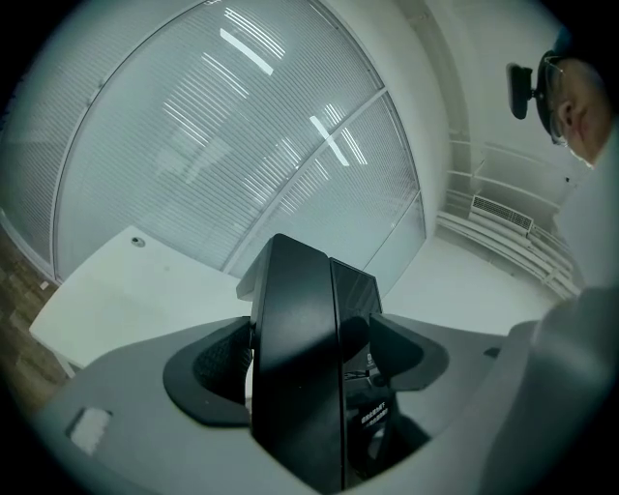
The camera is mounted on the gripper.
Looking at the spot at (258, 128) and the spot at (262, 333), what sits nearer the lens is the spot at (262, 333).
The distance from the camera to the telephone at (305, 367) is 0.078 m.
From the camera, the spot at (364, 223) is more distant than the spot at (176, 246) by 0.560 m.
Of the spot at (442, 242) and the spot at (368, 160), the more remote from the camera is the spot at (442, 242).
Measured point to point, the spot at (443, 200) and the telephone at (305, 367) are 2.875 m apart.
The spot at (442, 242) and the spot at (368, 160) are 2.105 m apart.
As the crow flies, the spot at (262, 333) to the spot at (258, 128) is 0.765 m.
